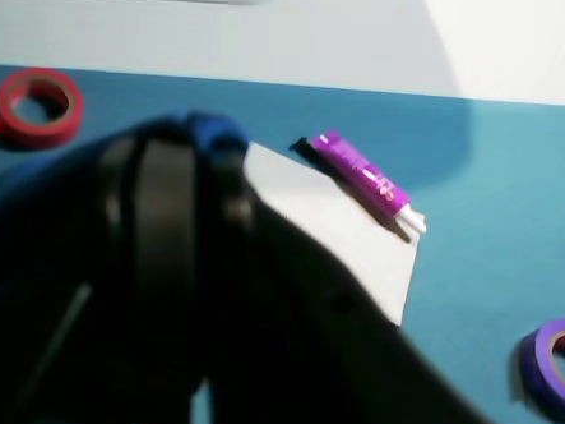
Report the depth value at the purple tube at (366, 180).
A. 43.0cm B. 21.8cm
A
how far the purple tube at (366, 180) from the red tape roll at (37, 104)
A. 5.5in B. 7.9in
B
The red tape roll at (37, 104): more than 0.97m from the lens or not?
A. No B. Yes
A
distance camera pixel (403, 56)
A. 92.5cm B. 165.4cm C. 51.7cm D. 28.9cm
C
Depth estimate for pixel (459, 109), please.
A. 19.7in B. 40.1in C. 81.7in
A
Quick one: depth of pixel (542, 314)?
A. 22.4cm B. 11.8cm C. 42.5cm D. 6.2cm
C
